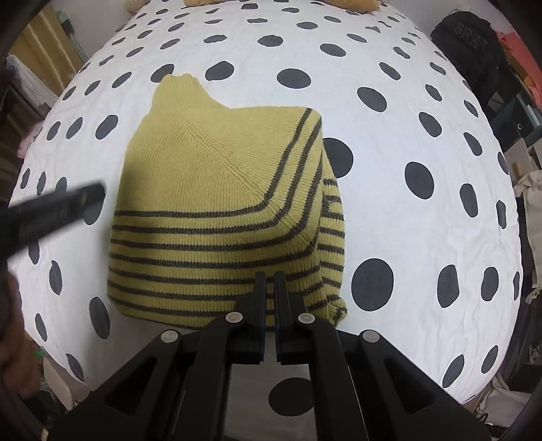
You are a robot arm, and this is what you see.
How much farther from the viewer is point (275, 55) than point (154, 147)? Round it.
Point (275, 55) sits 0.12 metres further back.
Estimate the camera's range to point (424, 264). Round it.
It's about 0.24 metres away.
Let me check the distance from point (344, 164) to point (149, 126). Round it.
Roughly 0.27 metres in a straight line.
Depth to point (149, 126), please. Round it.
0.22 metres or so.
